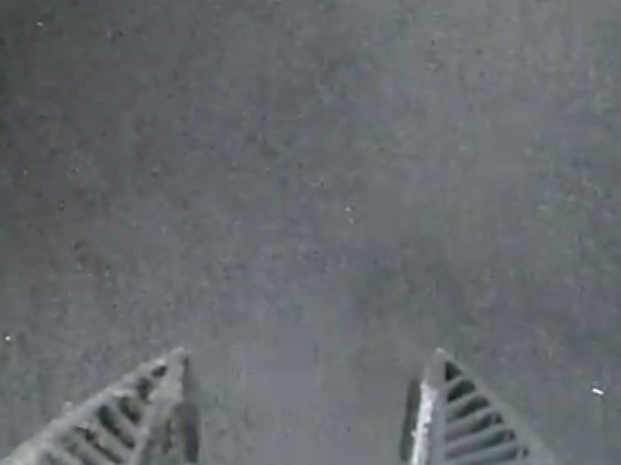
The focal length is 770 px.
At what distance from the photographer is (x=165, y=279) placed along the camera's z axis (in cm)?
20.2

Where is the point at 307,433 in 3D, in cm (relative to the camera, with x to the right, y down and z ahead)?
(-0.1, 5.2, 19.8)

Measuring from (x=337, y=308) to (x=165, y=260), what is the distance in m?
0.047

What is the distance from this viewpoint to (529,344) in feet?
0.681

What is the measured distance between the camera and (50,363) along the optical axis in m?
0.195

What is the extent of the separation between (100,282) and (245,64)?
0.234 ft

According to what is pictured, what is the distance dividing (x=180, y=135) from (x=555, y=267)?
10.6 centimetres

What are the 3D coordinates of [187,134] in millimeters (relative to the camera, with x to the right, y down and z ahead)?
(-33, -27, 209)

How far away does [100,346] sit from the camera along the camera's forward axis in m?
0.197

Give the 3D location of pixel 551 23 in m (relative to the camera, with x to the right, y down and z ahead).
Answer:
(0.066, -0.057, 0.222)

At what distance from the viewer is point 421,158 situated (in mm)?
213

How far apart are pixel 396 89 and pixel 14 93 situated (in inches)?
4.08

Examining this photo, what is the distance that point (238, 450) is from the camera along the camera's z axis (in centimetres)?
19.6

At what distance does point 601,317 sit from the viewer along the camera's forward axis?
21.1cm

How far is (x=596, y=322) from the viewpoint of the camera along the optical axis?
0.210 meters

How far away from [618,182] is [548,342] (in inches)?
1.87

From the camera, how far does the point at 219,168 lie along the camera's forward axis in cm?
20.8

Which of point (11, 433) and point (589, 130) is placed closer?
point (11, 433)

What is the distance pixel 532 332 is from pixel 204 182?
0.095 meters
